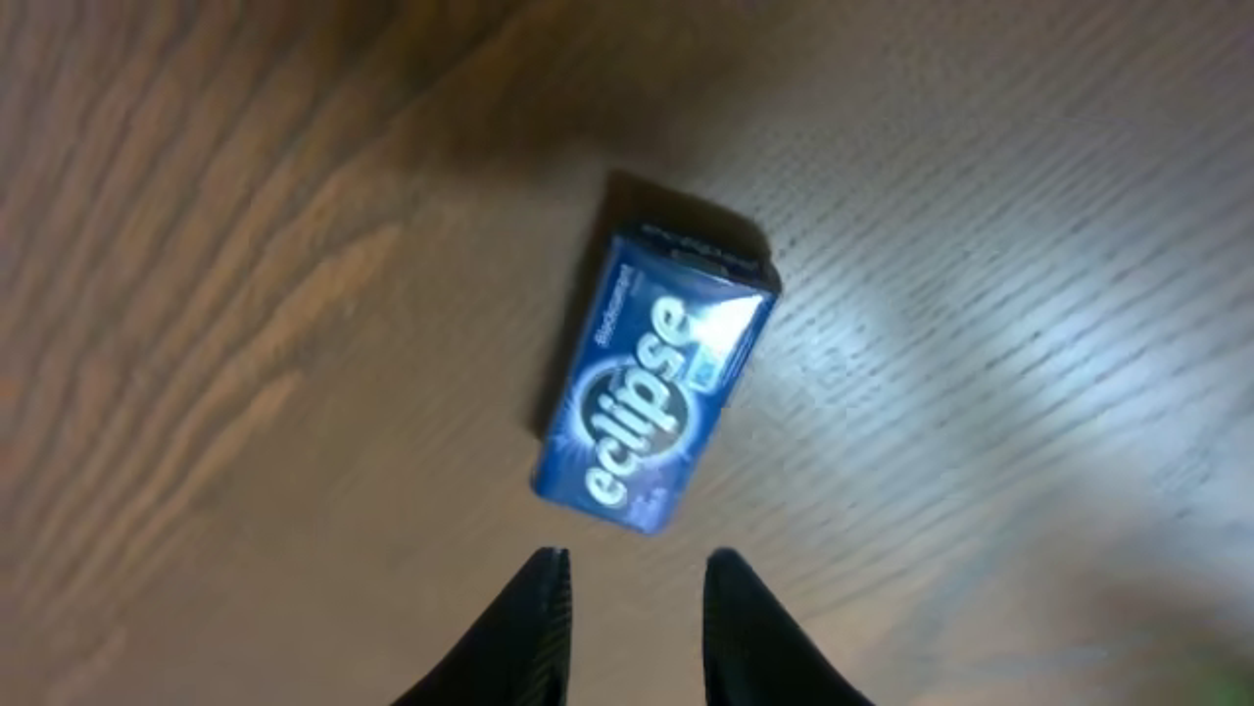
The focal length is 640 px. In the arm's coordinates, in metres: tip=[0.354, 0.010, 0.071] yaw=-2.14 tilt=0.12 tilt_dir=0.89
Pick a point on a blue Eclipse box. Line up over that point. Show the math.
Blue Eclipse box: at (686, 293)
Going straight down, the gripper lands at: (659, 388)
Offset right in the image: about 0.005 m
Offset up in the image: about 0.024 m
Image right, in the arm's axes = (cos(yaw), sin(yaw)) = (cos(-2.14), sin(-2.14)) = (-0.539, -0.842)
Image up, in the arm's axes = (-sin(yaw), cos(yaw)) = (0.842, -0.539)
Move = offset right * image right + offset up * image up = 0.005 * (-0.539, -0.842) + 0.024 * (0.842, -0.539) = (0.018, -0.017) m
Target = tip + move = (0.354, 0.010) + (0.018, -0.017) = (0.372, -0.007) m
Distance to move = sqrt(0.018^2 + (-0.017)^2) = 0.025 m
Already lined up (within 0.02 m)? 0.025 >= 0.02, so no
